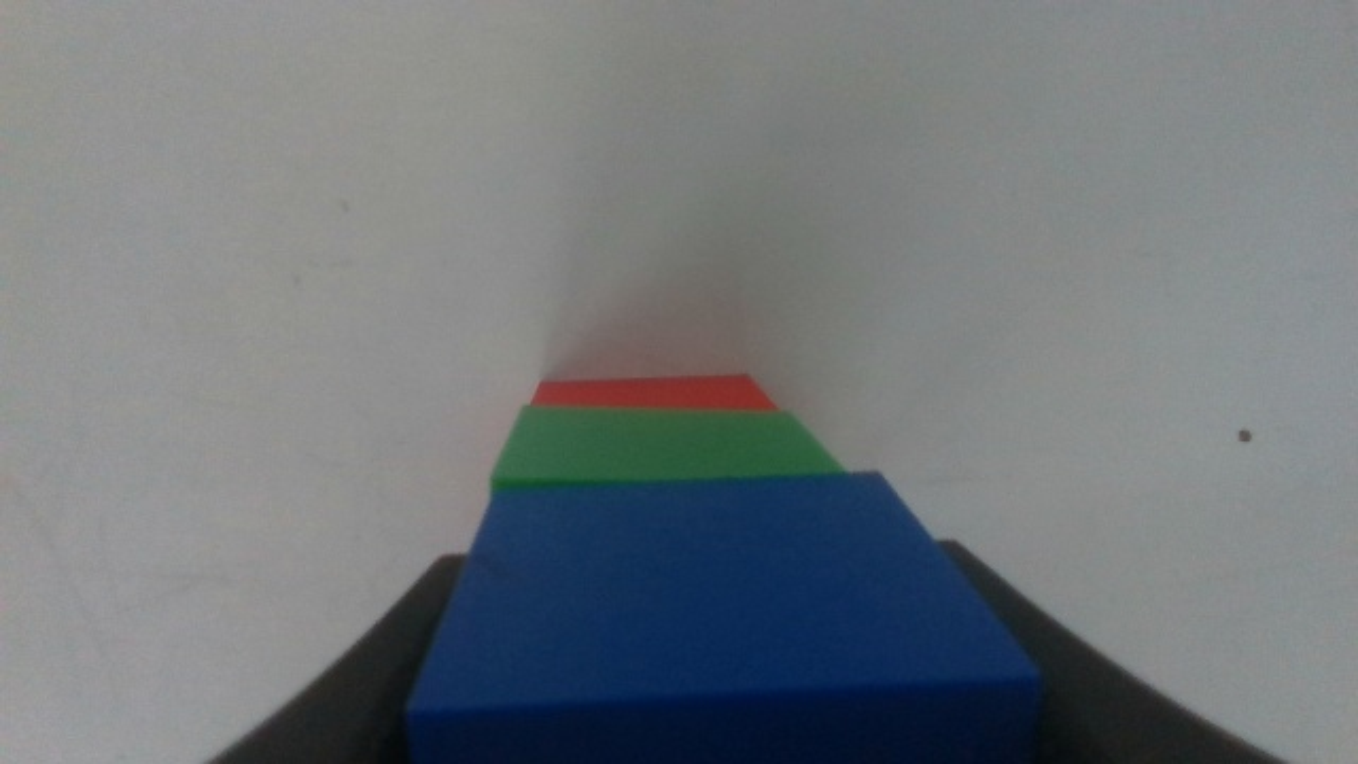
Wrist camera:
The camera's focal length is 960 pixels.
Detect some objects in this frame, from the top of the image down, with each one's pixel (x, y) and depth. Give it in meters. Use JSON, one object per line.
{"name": "red block", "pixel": [694, 391], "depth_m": 0.225}
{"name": "green block", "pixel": [546, 446], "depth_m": 0.193}

